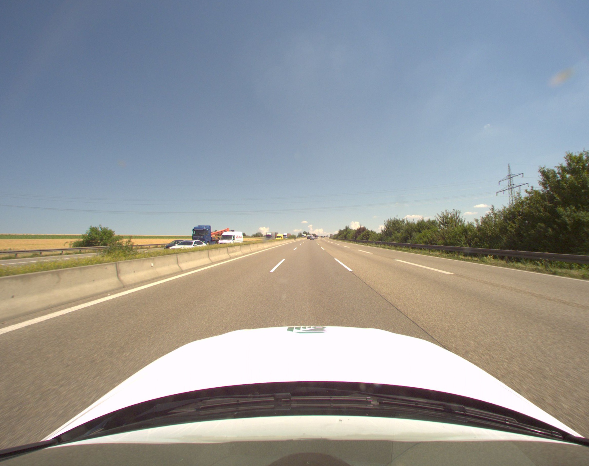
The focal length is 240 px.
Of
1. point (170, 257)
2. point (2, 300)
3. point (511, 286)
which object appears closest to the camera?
point (2, 300)

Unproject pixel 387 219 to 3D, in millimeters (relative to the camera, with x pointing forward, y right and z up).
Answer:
(44177, 17416, 2407)

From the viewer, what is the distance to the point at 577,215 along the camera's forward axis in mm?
11837

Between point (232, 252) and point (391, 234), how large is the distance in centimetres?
2999

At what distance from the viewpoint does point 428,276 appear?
28.9ft

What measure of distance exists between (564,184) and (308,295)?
16658 mm

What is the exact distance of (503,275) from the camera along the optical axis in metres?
8.83

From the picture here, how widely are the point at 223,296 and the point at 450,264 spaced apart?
12.1 metres

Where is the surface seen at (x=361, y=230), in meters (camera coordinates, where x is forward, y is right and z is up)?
(67.46, 19.24, 0.62)

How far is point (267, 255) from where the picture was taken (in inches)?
814

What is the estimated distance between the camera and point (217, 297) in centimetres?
633

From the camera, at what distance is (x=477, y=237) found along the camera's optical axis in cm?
1885

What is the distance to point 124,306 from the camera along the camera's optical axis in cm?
564

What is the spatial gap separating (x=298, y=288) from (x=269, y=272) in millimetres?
3429

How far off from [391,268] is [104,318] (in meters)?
10.7

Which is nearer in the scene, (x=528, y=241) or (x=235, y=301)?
(x=235, y=301)

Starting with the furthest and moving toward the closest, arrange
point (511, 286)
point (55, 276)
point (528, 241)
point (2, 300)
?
point (528, 241) → point (511, 286) → point (55, 276) → point (2, 300)

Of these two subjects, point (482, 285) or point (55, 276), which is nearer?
point (55, 276)

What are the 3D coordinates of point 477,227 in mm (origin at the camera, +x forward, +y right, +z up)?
(18694, 14670, 421)

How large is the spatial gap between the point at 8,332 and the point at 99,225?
45307 millimetres

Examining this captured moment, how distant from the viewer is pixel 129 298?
644 cm

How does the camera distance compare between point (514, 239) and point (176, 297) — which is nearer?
point (176, 297)

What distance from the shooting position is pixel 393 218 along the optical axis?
1695 inches
